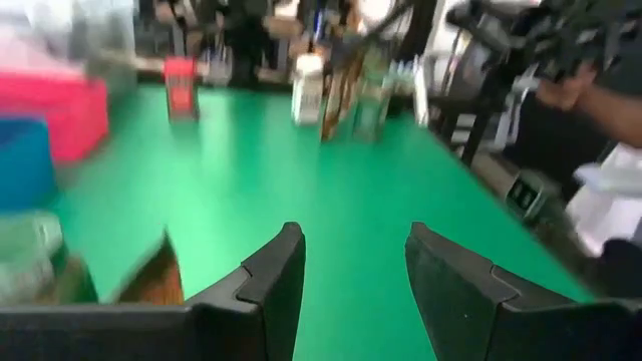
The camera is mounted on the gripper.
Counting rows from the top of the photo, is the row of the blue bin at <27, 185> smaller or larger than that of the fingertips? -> The row number is smaller for the blue bin at <27, 185>.
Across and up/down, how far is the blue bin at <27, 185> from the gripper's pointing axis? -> It's 28.8 centimeters to the left and 4.9 centimeters down in the gripper's frame.
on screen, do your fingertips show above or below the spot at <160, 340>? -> In the picture, the fingertips are above the spot at <160, 340>.
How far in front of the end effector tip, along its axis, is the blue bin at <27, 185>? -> About 18.5 centimeters.
